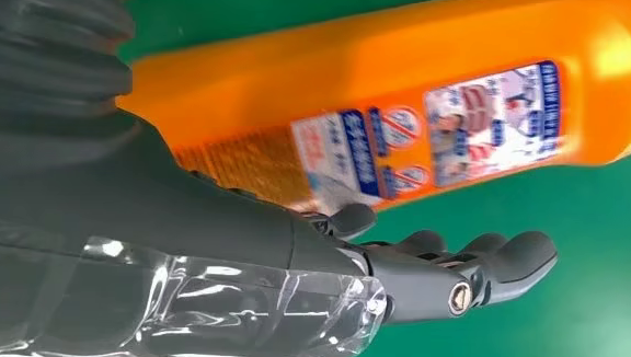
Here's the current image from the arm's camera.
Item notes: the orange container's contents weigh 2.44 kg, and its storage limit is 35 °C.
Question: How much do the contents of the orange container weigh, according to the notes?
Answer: The contents of the orange container weigh 2.44 kg.

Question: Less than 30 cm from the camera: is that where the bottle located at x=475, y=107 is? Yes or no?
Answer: Yes.

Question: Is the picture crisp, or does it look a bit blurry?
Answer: It looks a bit blurry, especially the small print on the label.

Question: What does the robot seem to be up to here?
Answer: It seems to be reaching its hand toward an orange bottle, perhaps to grasp it.

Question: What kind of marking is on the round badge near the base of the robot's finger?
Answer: A small triangle

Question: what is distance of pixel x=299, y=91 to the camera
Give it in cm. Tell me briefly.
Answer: From where the picture was taken, pixel x=299, y=91 is about 14.3 cm away.

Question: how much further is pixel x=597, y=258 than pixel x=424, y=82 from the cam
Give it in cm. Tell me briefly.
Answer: From the viewpoint, pixel x=597, y=258 is farther than pixel x=424, y=82 by approximately 8.5 cm.

